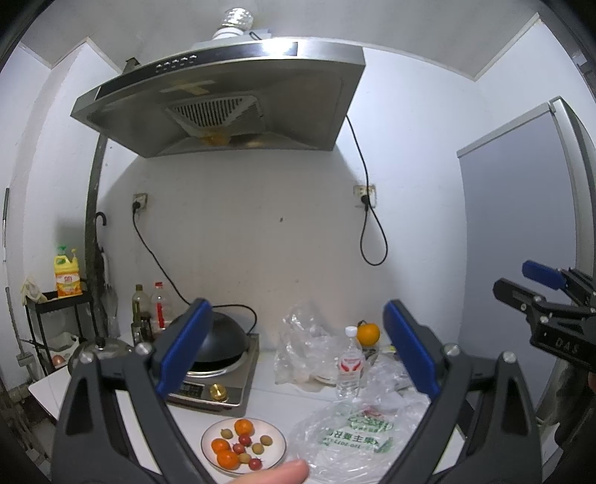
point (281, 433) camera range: 0.360 m
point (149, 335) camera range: 0.725 m
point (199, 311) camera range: 0.101 m
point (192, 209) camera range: 0.881 m
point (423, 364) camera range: 0.069 m
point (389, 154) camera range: 0.885 m
